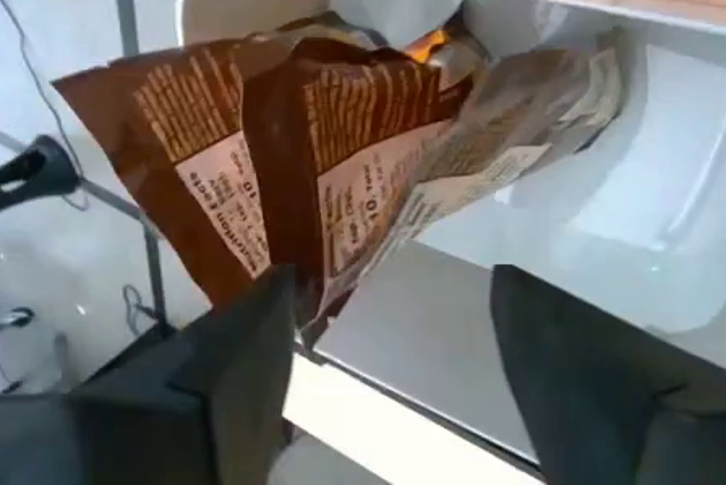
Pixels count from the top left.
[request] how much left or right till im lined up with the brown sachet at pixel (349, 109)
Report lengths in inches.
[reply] 0.4 inches to the left
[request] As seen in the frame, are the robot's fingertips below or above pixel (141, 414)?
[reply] above
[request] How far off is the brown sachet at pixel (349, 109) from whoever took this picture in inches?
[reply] 5.1 inches
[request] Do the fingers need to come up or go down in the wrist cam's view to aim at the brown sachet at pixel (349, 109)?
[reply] up
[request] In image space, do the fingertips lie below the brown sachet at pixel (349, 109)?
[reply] yes
